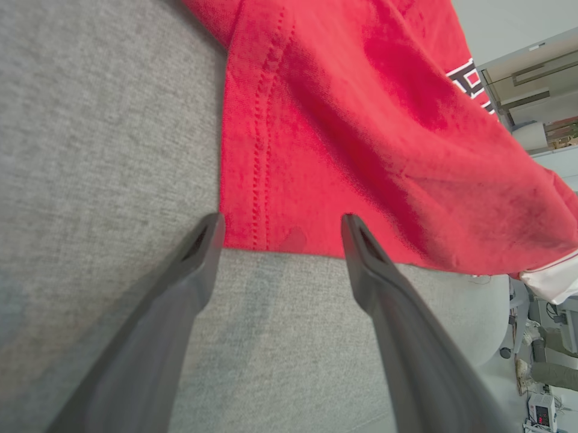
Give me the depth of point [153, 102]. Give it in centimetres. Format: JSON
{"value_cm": 7.9}

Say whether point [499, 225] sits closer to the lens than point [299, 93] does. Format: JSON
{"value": false}

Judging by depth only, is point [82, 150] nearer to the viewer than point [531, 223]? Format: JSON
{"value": true}

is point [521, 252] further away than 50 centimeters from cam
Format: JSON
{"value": false}

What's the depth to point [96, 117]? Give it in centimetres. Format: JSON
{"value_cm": 6.9}

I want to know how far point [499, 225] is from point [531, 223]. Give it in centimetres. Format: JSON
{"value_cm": 2.6}

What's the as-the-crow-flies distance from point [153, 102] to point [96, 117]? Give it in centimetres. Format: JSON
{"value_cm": 1.6}

